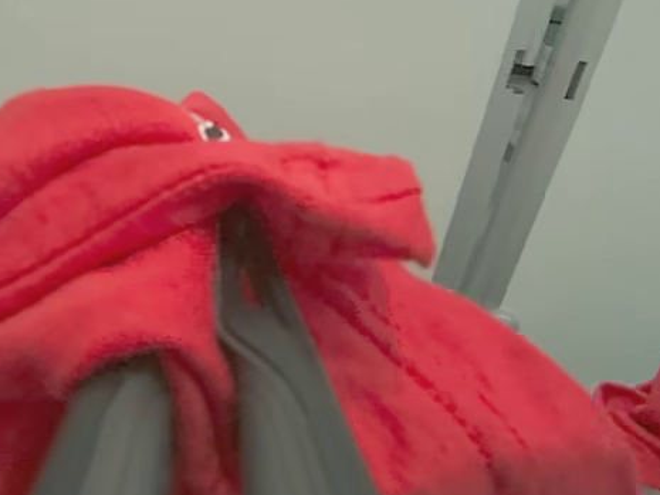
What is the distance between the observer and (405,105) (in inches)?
25.34

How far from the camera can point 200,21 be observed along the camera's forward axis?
57.2 cm

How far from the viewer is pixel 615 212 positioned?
73.2 cm

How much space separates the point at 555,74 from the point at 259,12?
0.272 meters

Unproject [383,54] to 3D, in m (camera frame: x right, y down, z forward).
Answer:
(0.047, -0.169, 0.617)

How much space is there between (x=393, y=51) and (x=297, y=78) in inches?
3.41

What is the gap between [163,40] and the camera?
57.4cm

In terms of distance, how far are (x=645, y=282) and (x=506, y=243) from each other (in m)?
0.153

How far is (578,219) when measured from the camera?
73.1 centimetres

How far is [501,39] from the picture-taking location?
630mm

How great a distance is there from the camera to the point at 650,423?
38.8 centimetres

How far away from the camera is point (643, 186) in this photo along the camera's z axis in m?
0.723

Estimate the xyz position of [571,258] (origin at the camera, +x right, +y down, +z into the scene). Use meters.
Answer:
(0.232, 0.008, 0.752)

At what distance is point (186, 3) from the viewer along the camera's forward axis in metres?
0.562

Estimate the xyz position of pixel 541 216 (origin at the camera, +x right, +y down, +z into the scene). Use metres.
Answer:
(0.199, -0.032, 0.724)
